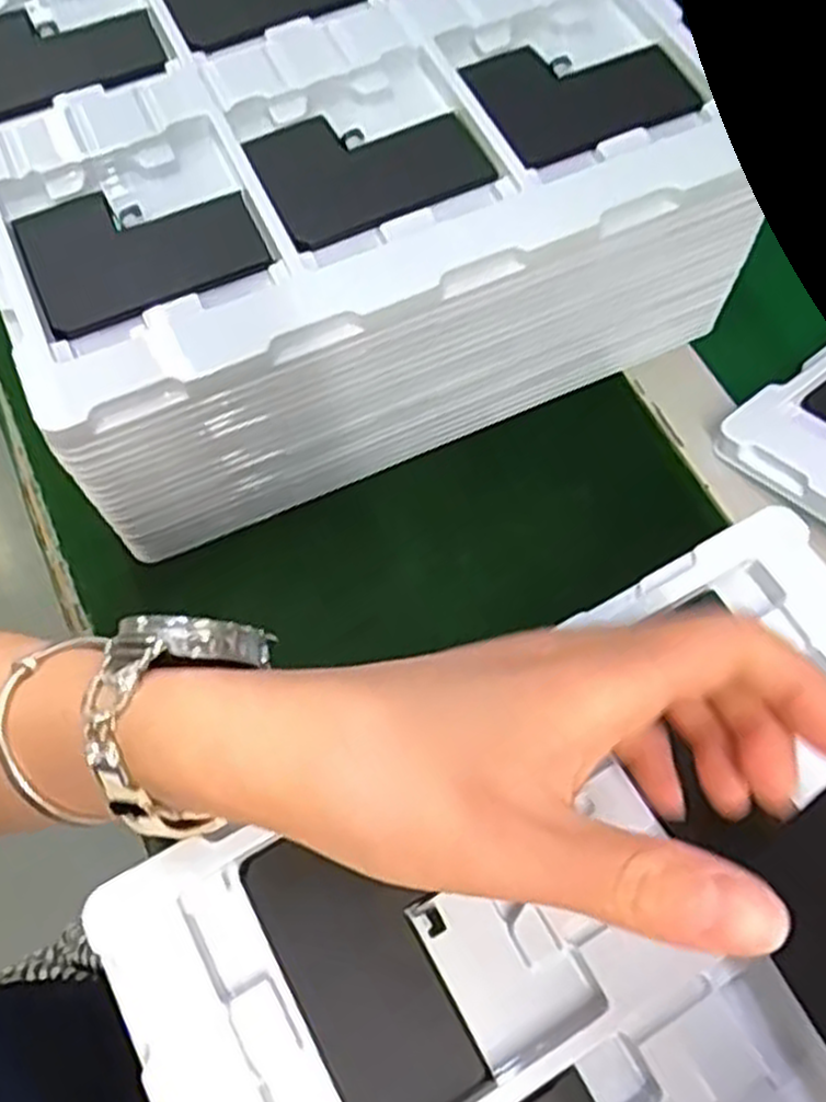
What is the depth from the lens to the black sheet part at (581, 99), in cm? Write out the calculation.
Opposite edges: (493, 122), (671, 59)
True span across the view ≈ 8.3 cm
Span in the image = √((671 - 493)² + (122 - 59)²) = 189 px
Focal length ≈ 860 px
Depth = focal length × true span / span in the image = 860 × 8.3 / 189 = 37.8 cm
